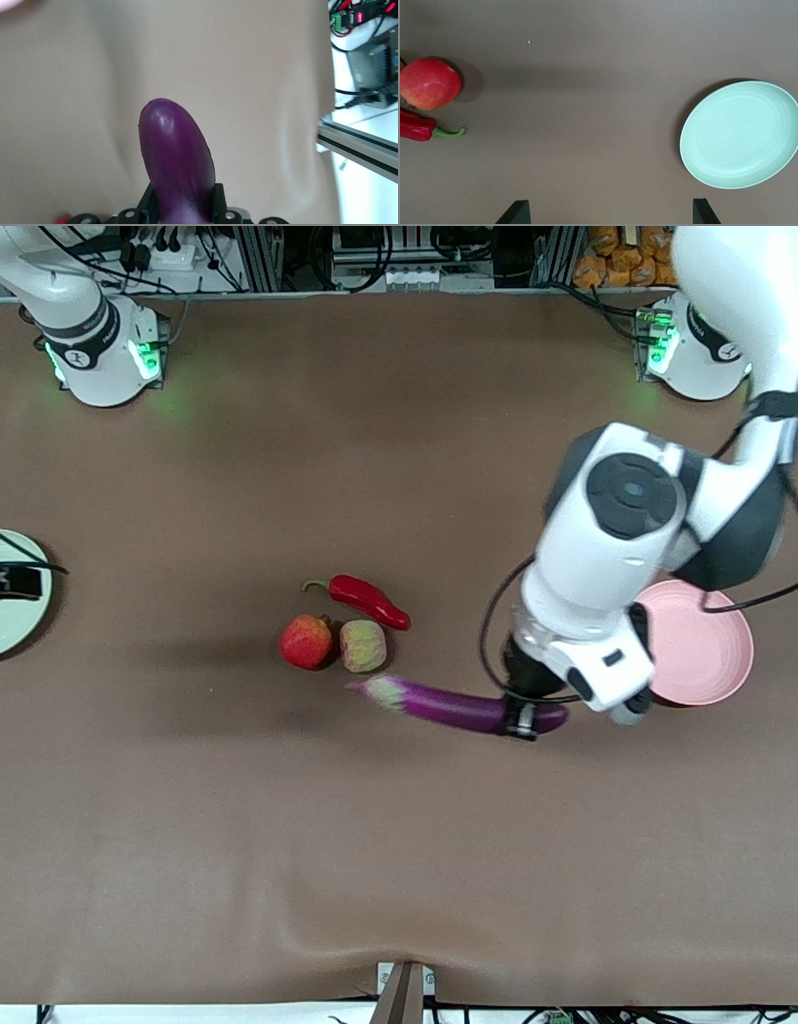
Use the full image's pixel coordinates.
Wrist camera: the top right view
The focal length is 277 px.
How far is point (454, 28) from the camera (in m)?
0.43
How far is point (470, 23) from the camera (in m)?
0.43
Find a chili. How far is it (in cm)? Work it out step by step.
Pixel: (418, 126)
Edge pixels: (427, 140), (433, 119)
Span in pixels = sqrt((433 - 427)^2 + (140 - 119)^2) = 22 px
Real span ≈ 3.7 cm
Depth = focal length * real span / span in pixels = 277 * 3.7 / 22 = 46.6 cm
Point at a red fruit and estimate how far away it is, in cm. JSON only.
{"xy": [428, 83], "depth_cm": 40.0}
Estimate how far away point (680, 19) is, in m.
0.43
